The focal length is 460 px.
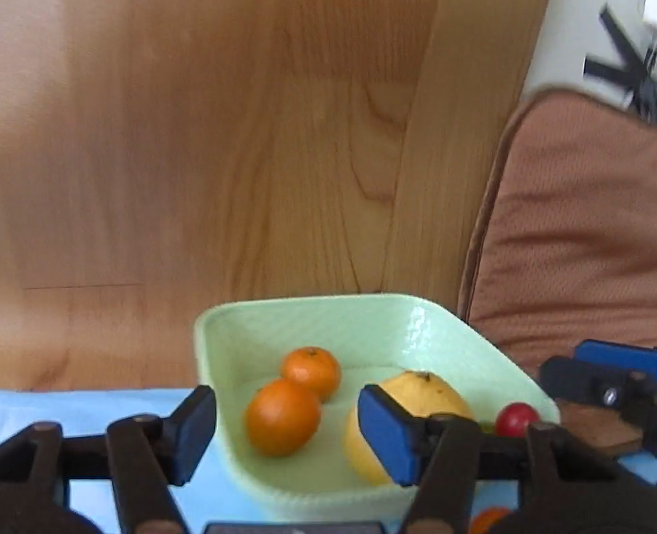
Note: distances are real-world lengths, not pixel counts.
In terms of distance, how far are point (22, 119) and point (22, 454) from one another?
22.5cm

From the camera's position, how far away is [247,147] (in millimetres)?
269

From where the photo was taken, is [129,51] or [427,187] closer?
[129,51]

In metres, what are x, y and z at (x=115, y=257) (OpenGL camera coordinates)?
(-0.140, 0.008, -0.279)

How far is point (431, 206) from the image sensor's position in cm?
32.8

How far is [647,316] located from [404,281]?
0.982 ft

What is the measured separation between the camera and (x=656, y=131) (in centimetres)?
33.8

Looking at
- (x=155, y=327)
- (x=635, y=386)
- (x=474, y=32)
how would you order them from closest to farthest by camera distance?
1. (x=635, y=386)
2. (x=474, y=32)
3. (x=155, y=327)

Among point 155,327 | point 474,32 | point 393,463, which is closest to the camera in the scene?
point 393,463

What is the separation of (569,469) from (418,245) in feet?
0.879

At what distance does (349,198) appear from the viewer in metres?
0.308

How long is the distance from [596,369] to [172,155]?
24.8 cm

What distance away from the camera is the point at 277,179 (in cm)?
28.6

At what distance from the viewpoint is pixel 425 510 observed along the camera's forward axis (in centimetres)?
6.6

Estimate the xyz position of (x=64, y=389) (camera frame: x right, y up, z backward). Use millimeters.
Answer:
(-172, -80, -257)

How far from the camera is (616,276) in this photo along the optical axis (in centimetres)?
39.0

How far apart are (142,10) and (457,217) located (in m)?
0.259

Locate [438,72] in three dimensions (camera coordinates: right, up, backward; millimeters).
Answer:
(72, 125, -271)

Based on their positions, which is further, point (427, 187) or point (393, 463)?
point (427, 187)

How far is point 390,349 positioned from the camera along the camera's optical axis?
326 millimetres

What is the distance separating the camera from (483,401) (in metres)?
0.259

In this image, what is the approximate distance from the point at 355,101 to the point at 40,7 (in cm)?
19.8

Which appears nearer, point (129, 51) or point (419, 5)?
point (129, 51)
